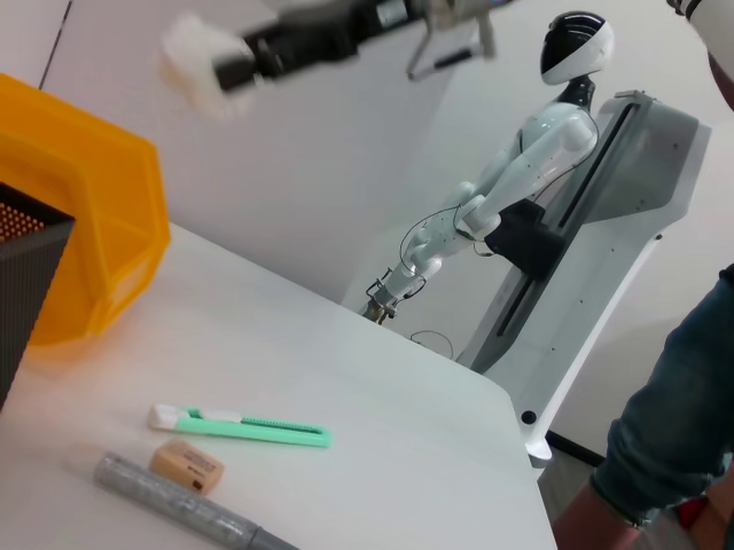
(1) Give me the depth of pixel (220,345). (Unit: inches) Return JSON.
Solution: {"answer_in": 21.1}
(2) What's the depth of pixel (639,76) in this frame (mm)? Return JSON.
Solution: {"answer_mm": 2415}
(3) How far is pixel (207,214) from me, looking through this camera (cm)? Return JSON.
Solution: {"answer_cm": 80.0}
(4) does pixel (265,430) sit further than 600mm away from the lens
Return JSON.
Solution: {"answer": false}
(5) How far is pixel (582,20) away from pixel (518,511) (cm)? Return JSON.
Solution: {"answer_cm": 169.9}
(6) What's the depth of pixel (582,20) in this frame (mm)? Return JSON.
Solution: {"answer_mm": 1892}
